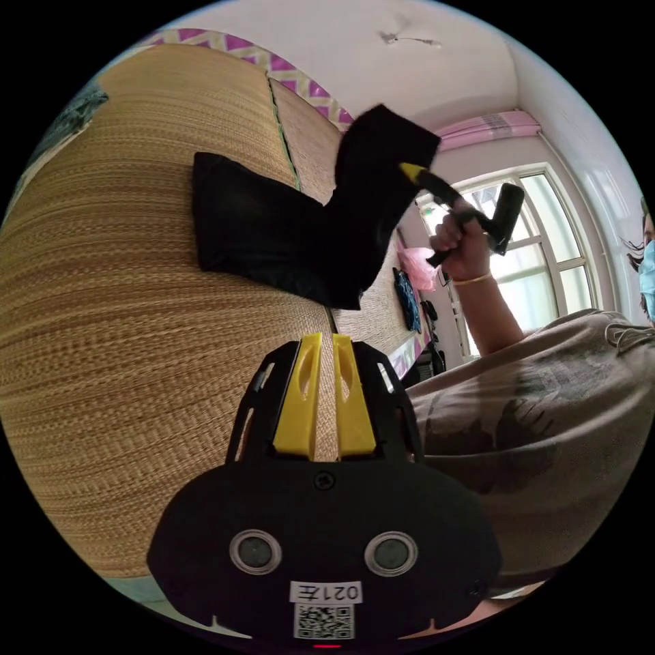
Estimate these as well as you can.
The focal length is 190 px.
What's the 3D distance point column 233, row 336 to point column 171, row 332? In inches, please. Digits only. 3.2
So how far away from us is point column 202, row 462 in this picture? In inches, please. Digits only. 6.4
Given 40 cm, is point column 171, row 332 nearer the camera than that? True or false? True.
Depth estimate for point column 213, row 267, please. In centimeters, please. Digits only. 22.1
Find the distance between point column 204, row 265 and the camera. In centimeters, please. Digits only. 21.0
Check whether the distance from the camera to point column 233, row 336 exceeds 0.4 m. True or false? False.
